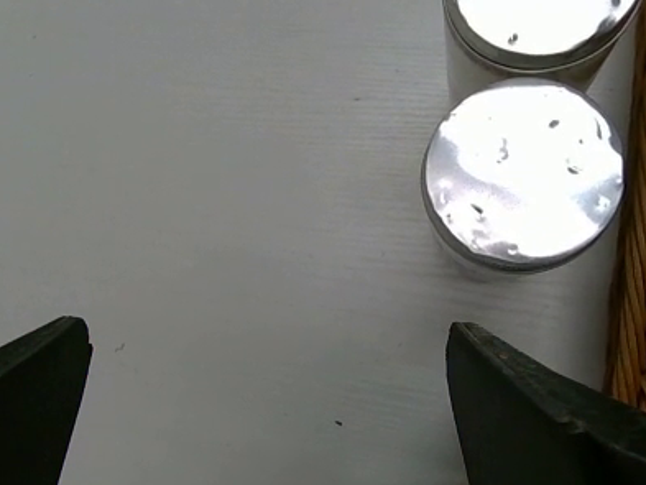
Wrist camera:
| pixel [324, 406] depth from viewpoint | 34.7 cm |
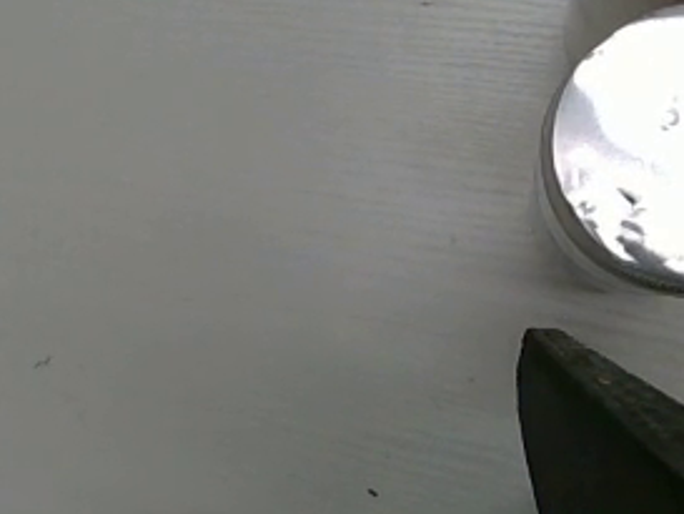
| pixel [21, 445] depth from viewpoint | 37.8 cm |
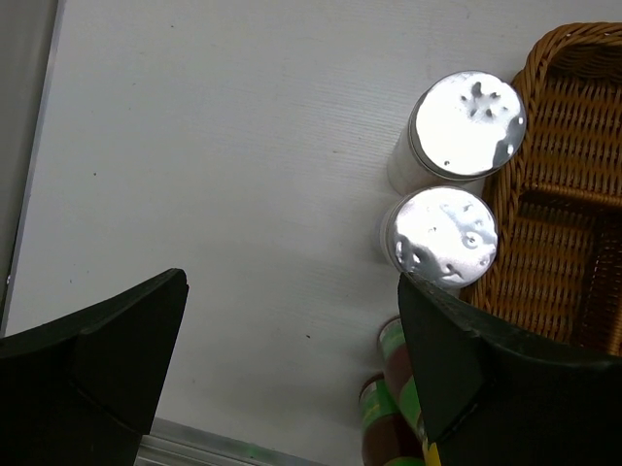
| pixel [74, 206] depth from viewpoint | 39.2 cm |
